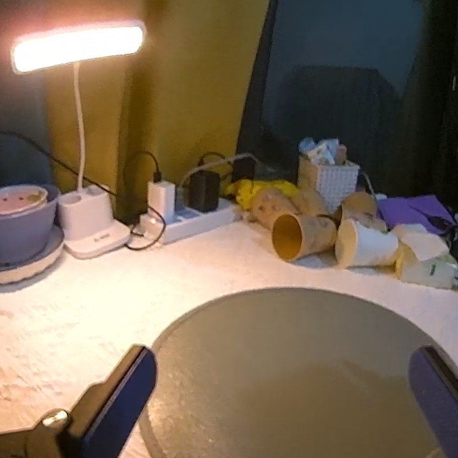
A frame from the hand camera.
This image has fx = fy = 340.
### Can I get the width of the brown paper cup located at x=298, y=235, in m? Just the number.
0.059

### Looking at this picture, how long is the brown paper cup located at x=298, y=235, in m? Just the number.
0.097

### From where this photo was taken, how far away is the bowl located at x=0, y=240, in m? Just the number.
0.312

